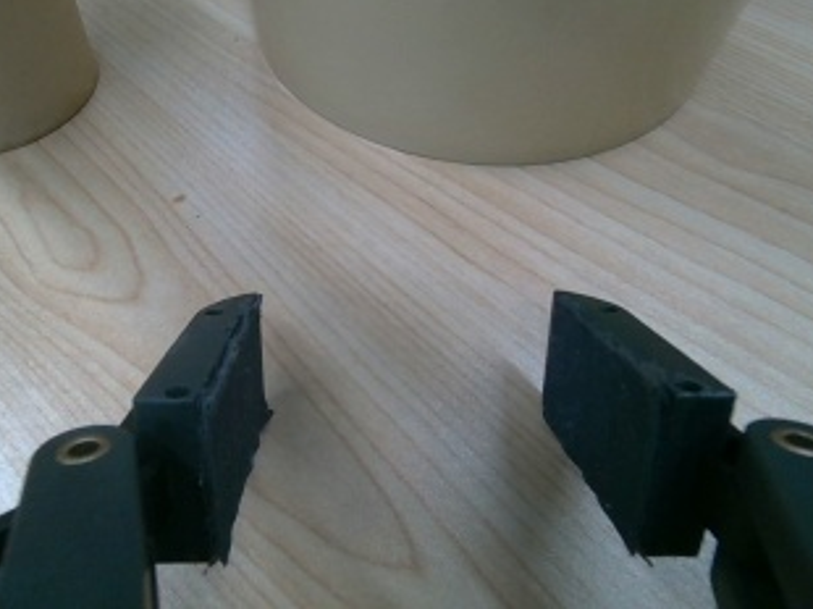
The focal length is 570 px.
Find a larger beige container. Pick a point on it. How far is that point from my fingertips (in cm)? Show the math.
Where the fingertips would meet: pixel (403, 326), depth ≈ 11.2 cm
Larger beige container: pixel (468, 69), depth ≈ 11.9 cm
Forward = object depth - fingertip depth = 11.9 - 11.2 = 0.7 cm
Right of the fingertips ≈ 1.4 cm
Down from the fingertips ≈ -5.3 cm
Straight-line distance = sqrt(forward^2 + right^2 + down^2) = sqrt(0.7^2 + 1.4^2 + (-5.3)^2) = 5.5 cm
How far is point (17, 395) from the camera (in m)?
0.109
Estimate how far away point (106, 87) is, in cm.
15.5
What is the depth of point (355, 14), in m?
0.118
